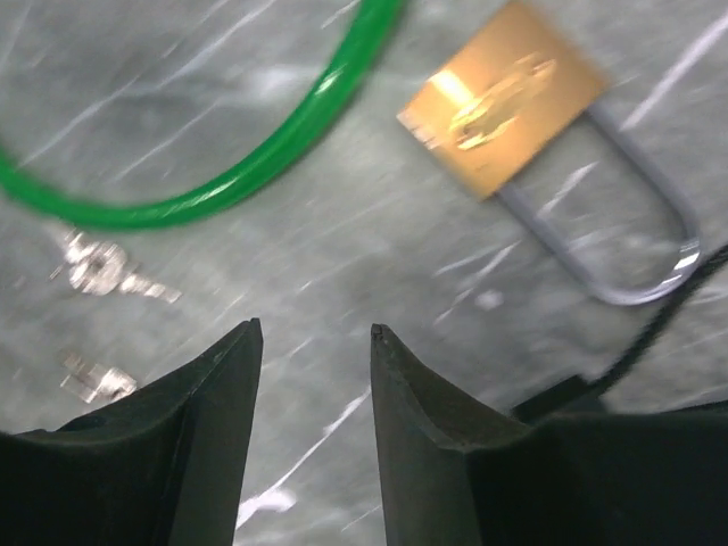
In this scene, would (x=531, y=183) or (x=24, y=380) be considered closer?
(x=531, y=183)

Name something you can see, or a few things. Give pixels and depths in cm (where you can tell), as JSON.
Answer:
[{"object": "brass padlock", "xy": [502, 97], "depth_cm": 17.3}, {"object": "black cord", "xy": [683, 295]}]

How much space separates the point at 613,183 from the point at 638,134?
0.019m

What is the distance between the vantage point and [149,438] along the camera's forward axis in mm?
61

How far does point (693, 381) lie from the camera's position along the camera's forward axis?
19.3cm

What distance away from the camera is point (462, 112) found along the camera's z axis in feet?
0.575

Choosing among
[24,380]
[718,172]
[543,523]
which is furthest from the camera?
[24,380]

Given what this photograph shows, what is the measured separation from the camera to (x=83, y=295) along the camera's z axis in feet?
0.702

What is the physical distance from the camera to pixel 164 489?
6.5cm

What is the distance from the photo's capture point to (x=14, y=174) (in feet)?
0.668

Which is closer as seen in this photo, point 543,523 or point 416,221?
point 543,523

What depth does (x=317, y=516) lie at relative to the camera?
215mm

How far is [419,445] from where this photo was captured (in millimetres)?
65

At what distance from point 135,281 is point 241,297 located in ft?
0.160

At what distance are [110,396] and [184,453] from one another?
0.559ft

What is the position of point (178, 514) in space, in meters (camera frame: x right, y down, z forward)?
(-0.027, 0.036, 0.071)

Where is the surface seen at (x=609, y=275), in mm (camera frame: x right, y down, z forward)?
(92, 1, 191)

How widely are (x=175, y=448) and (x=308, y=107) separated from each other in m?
0.143
